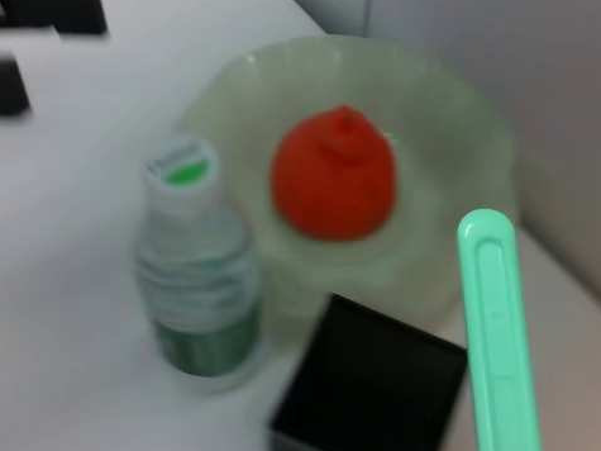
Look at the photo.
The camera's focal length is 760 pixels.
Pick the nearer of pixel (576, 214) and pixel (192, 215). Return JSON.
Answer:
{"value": "pixel (192, 215)"}
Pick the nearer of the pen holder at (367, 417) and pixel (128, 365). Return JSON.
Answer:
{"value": "pen holder at (367, 417)"}
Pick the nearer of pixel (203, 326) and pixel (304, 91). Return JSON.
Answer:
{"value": "pixel (203, 326)"}
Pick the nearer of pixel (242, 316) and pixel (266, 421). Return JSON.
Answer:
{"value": "pixel (242, 316)"}
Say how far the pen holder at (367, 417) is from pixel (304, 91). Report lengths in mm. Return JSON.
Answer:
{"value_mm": 264}
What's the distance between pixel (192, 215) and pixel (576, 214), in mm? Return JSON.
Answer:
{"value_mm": 276}
